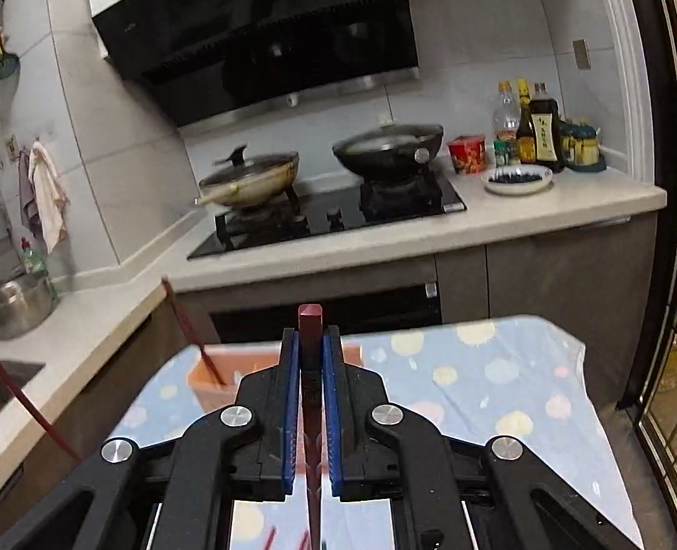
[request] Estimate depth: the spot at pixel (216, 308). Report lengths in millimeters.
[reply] 968 mm
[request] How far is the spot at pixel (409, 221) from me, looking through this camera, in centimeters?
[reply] 90.3 cm
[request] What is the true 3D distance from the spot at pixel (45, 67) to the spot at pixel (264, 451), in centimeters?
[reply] 115.5 cm
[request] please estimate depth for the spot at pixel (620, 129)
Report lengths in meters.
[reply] 0.807 m
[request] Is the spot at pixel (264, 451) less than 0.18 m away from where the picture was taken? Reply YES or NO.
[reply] YES
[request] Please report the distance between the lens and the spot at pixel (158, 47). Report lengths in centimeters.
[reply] 88.2 cm
